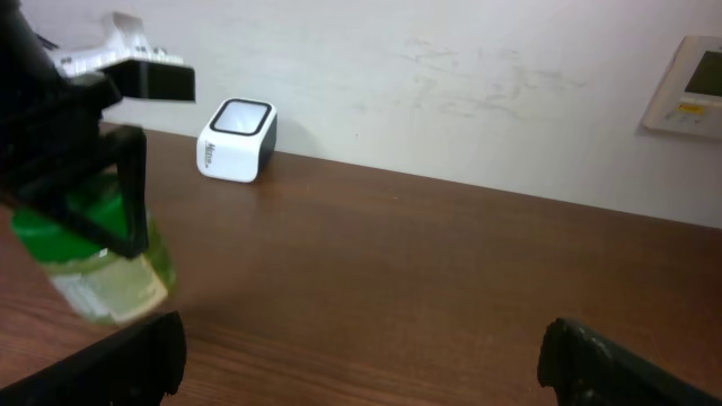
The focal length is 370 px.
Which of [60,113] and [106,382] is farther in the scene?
[60,113]

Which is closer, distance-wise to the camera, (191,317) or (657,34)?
(191,317)

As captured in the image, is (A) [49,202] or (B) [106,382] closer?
(B) [106,382]

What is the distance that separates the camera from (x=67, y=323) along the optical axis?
289 millimetres

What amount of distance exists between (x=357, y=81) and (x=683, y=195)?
550mm

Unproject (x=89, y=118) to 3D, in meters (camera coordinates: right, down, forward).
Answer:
(-0.134, -0.041, 0.181)

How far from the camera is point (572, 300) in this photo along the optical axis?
1.267 ft

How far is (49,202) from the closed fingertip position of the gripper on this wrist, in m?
0.175

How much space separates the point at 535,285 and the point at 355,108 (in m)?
0.369

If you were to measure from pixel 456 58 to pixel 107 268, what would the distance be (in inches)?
19.63

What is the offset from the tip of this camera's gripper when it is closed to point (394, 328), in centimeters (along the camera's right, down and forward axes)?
(3.2, 7.7, 22.8)

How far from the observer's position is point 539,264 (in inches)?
17.26

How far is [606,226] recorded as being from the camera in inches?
21.74

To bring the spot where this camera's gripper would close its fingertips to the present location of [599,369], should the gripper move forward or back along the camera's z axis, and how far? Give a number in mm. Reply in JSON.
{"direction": "back", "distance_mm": 22}

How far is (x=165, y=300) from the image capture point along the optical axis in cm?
32.1

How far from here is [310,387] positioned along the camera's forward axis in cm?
26.5

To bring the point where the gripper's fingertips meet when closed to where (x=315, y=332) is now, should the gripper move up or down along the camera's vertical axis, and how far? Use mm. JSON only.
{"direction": "down", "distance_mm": 76}

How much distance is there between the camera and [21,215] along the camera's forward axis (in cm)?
20.5

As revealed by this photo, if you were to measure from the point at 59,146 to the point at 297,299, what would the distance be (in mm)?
224

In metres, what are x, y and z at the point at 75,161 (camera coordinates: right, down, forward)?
(-0.138, -0.020, 0.177)

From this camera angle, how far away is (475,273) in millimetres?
410

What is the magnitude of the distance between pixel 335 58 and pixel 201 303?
0.407m

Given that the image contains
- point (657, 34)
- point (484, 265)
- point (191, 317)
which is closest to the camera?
point (191, 317)

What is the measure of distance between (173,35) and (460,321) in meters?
0.599

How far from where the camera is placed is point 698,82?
1.650ft

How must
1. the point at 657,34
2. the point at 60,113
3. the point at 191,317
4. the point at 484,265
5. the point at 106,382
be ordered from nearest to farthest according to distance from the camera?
the point at 106,382, the point at 60,113, the point at 191,317, the point at 484,265, the point at 657,34

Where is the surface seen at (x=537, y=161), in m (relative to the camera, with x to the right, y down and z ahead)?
(0.290, -0.065, 0.589)
